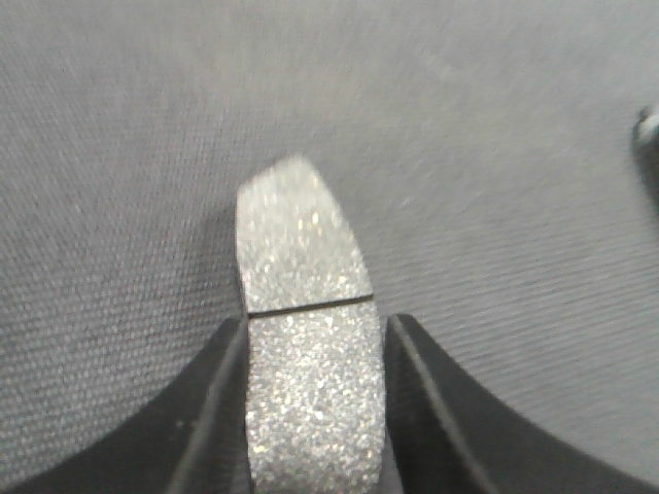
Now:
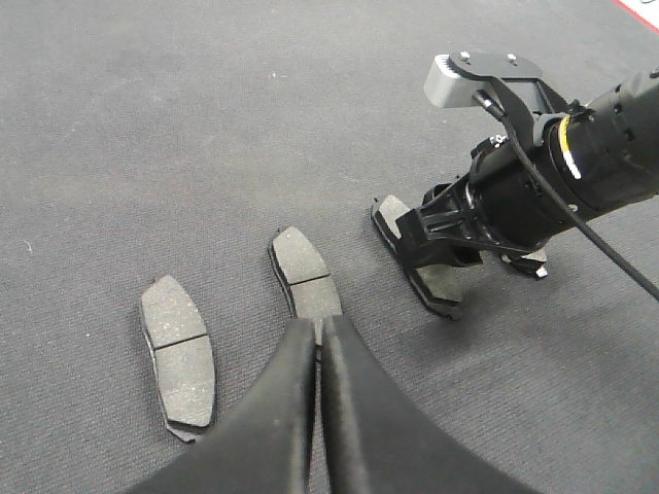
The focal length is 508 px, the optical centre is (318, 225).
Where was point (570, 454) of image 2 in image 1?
out of view
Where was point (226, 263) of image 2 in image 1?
[88, 236]
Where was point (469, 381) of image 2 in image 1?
out of view
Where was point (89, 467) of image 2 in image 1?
out of view
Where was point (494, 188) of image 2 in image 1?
out of view
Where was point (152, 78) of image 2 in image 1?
out of view
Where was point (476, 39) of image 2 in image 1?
out of view
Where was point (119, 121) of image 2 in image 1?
out of view
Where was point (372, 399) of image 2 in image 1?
on the gripper
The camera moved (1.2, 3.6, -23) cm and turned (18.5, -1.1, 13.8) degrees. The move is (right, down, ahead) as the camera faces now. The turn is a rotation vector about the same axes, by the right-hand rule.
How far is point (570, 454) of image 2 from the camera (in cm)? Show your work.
Same point in image 1: out of view, so can't triangulate
Depth by eye ~ 32.9 cm
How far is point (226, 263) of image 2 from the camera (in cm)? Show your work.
Same point in image 1: (88, 236)
Lens distortion: small
Without the rotation = (88, 236) rotated by (-18.5, 1.1, -13.8) degrees = (112, 464)
Disparity in y = 464 - 263 = 201 px
Pixels from centre = 464 - 225 = 239 px
Depth = (focal length * move down - pixels from centre * move ahead) / disparity = (508 * 3.6 - 239 * (-23)) / 201 = (1828.8 - (-5497)) / 201 = 7325.8 / 201 = 36.4 cm
